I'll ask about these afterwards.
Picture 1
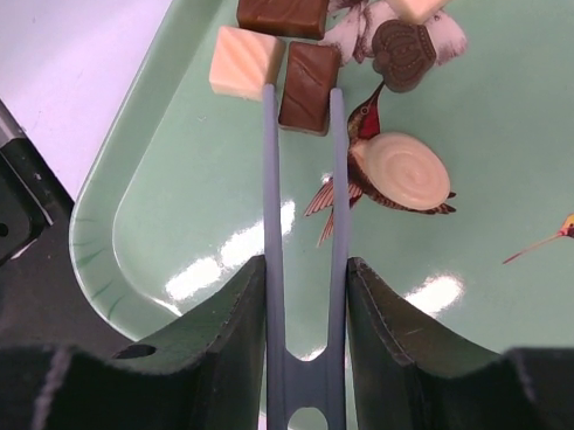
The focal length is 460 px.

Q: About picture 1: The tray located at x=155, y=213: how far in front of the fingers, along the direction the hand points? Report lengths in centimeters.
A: Estimated 4.8 cm.
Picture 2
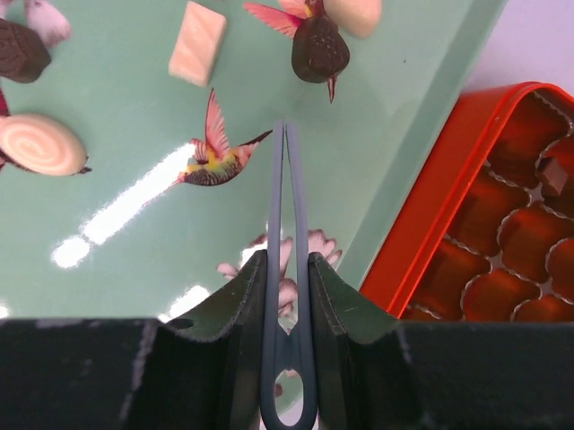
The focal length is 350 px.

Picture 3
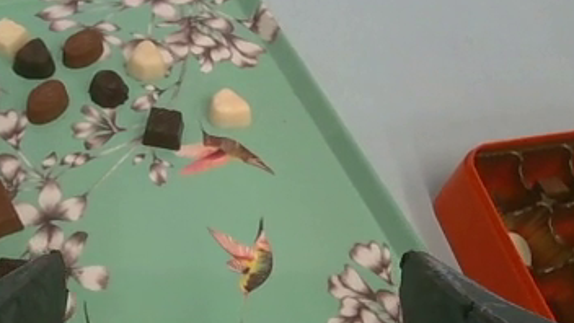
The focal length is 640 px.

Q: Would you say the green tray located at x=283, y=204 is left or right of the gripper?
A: Easy: right.
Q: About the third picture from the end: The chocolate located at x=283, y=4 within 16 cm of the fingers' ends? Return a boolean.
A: True
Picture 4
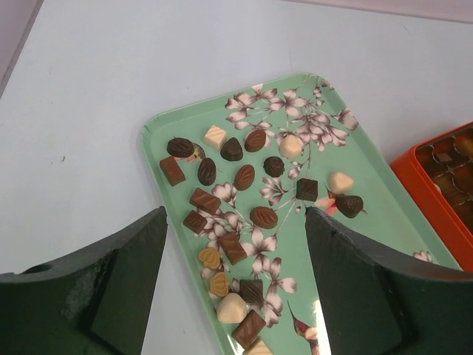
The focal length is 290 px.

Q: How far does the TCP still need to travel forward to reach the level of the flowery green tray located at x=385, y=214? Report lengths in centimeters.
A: 12.9 cm ahead.
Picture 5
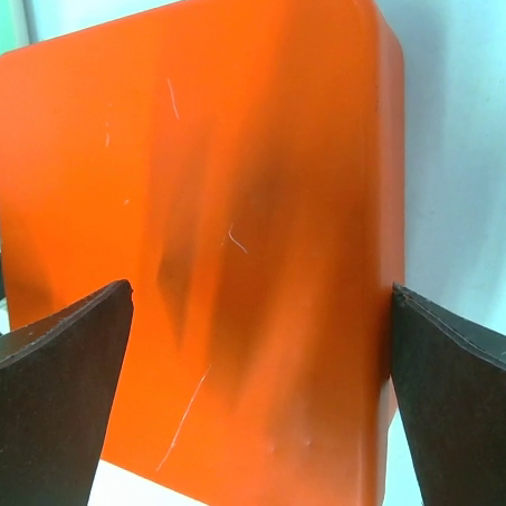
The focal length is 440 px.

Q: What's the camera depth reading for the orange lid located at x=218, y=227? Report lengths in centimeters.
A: Looks like 14.6 cm.
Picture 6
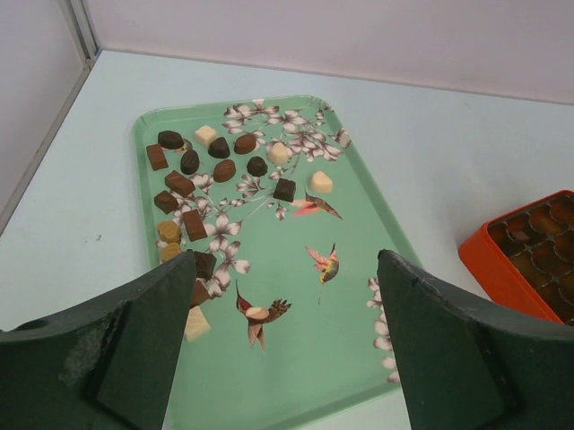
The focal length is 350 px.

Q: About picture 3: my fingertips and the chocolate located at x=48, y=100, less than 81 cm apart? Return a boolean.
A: True
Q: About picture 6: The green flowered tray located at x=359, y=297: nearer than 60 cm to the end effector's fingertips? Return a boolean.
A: True
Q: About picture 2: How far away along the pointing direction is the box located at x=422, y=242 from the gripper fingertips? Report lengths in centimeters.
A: That'd be 2.3 cm.
